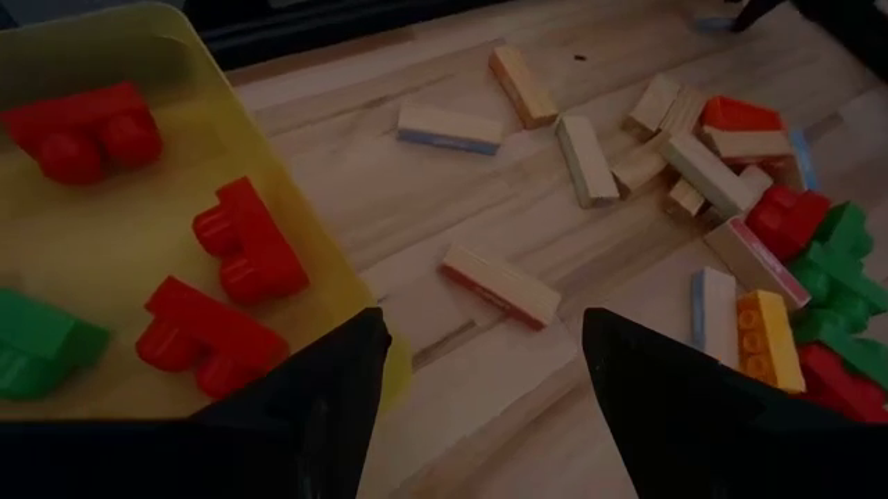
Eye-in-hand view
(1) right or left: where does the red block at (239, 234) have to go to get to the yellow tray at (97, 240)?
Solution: left
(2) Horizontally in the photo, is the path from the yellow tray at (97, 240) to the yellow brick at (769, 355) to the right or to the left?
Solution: right
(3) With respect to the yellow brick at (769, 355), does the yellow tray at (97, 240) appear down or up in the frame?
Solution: up
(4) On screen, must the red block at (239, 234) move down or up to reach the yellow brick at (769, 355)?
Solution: down
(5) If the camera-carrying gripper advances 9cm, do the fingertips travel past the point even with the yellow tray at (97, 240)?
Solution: no
